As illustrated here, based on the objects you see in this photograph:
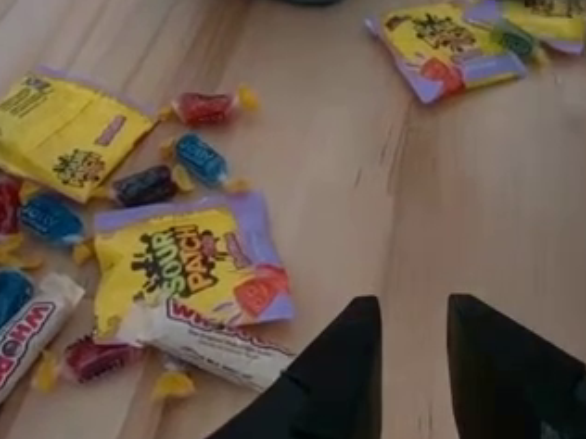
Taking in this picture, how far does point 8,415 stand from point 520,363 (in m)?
0.236

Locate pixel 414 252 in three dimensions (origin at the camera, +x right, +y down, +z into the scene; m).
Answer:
(0.060, 0.016, 0.292)

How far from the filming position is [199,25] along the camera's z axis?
38.1cm

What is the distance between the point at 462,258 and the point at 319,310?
7.6 cm

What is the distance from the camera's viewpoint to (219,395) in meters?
0.256

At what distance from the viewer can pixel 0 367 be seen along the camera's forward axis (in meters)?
0.246

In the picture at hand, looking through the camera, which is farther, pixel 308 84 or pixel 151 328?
pixel 308 84

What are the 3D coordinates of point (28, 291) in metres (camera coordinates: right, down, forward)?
(-0.117, 0.032, 0.279)

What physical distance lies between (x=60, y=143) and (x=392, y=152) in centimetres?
17.3

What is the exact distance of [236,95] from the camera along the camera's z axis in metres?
0.346

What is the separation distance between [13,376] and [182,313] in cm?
7.2

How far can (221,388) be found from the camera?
25.7 cm

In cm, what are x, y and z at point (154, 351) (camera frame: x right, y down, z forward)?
(-5.9, 5.7, 26.5)

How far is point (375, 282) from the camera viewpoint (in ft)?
0.931

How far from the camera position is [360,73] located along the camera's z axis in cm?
36.0

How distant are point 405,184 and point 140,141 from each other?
14.3cm

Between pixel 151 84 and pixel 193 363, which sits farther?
pixel 151 84

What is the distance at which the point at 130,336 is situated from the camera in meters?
0.243

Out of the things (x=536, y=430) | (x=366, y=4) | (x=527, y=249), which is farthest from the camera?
(x=366, y=4)

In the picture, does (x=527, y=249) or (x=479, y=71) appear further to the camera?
(x=479, y=71)

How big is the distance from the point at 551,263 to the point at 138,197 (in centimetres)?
20.7

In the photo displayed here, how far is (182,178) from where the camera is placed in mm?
313

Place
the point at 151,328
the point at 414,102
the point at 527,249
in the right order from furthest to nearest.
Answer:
the point at 414,102 > the point at 527,249 > the point at 151,328
